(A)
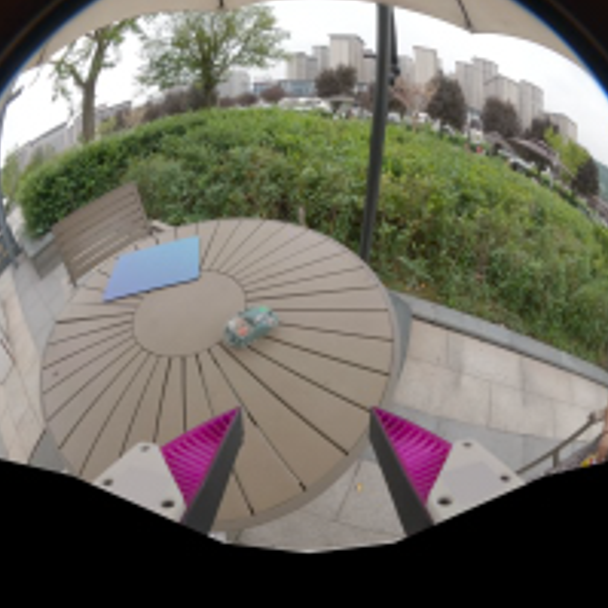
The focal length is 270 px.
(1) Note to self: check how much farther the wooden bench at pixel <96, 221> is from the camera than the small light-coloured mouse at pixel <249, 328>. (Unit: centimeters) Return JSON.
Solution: {"result_cm": 44.0}
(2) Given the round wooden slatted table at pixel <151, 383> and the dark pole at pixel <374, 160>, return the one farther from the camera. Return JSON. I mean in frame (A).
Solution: {"result": "dark pole"}
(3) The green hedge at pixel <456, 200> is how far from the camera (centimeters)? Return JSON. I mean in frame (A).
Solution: {"result_cm": 141.9}
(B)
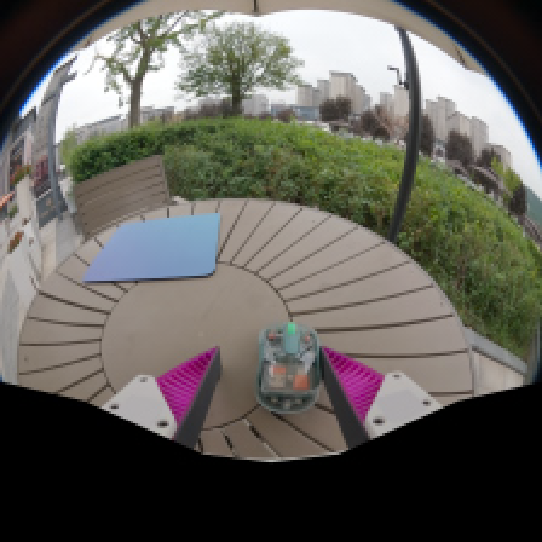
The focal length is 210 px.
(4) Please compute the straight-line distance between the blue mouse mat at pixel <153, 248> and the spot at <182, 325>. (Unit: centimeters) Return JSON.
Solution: {"result_cm": 19.0}
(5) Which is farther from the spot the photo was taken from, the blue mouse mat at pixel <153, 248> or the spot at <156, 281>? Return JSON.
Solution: {"result": "blue mouse mat at pixel <153, 248>"}
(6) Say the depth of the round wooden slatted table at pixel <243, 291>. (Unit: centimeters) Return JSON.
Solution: {"result_cm": 27.8}
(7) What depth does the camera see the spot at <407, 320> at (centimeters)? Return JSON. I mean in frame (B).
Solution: {"result_cm": 24.1}
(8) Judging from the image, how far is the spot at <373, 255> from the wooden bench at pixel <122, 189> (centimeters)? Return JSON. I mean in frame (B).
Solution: {"result_cm": 99.7}
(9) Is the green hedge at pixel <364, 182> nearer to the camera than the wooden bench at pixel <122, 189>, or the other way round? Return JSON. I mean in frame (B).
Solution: {"result": "wooden bench"}
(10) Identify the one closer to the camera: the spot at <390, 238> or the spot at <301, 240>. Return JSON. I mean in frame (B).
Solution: {"result": "spot at <301, 240>"}
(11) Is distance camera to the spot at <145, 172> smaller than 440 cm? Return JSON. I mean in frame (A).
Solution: {"result": true}
